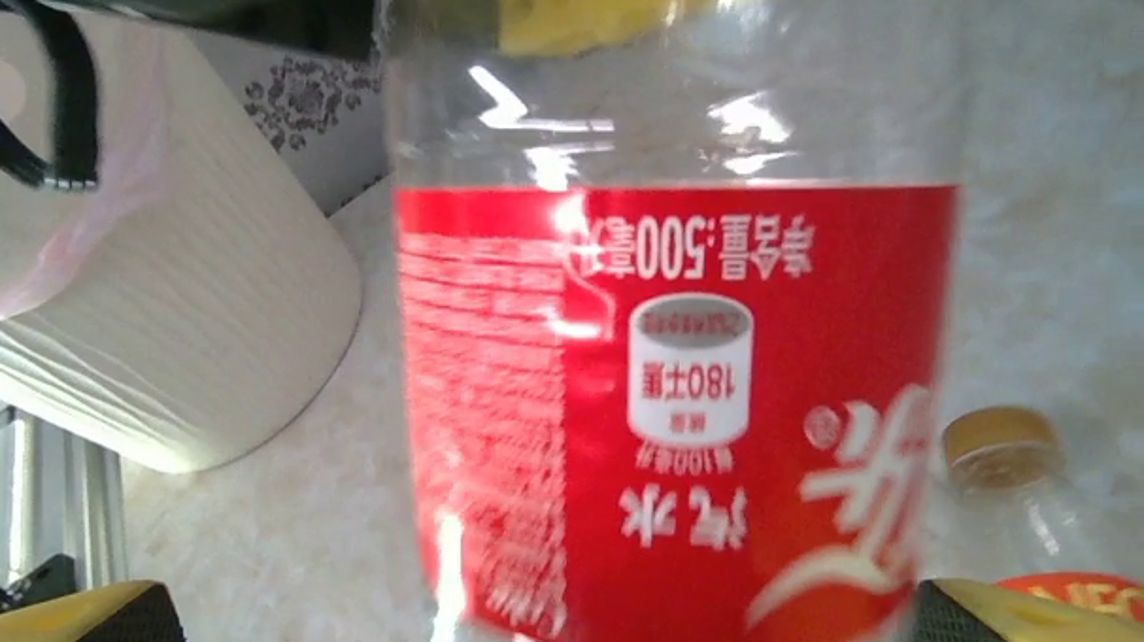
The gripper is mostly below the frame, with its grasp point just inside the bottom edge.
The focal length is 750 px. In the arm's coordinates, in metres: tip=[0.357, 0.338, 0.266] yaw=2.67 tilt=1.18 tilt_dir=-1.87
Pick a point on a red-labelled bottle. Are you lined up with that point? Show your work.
Red-labelled bottle: at (672, 425)
Where the gripper would land if lowered vertically: (545, 619)
Gap right in the image ≈ 0.026 m
Gap up in the image ≈ 0.002 m
Image right, in the arm's axes = (cos(yaw), sin(yaw)) = (cos(2.67), sin(2.67)) = (-0.891, 0.454)
Image up, in the arm's axes = (-sin(yaw), cos(yaw)) = (-0.454, -0.891)
Move = gap right × image right + gap up × image up = 0.026 × (-0.891, 0.454) + 0.002 × (-0.454, -0.891) = (-0.024, 0.010) m
New position = tip + move = (0.357, 0.338) + (-0.024, 0.010) = (0.333, 0.348) m
Distance to move = √((-0.024)² + 0.010²) = 0.026 m
Lined up (within 0.02 m)? 0.026 ≥ 0.02, so no
